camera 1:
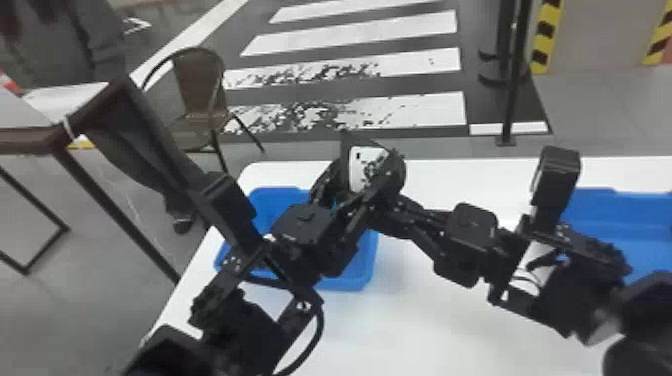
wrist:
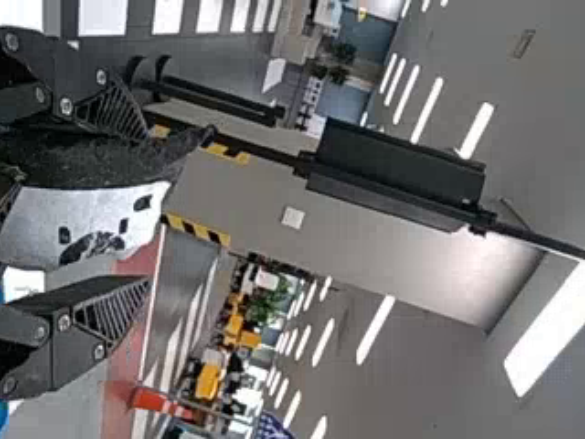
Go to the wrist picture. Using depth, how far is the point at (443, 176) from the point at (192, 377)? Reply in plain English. I get 7.60 m.
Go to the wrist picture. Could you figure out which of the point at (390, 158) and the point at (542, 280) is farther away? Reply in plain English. The point at (542, 280) is the farther one.
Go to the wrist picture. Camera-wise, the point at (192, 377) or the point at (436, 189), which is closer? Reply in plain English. I'd say the point at (436, 189).
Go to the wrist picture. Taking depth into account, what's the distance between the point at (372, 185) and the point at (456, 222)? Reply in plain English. Somewhere around 0.41 m.
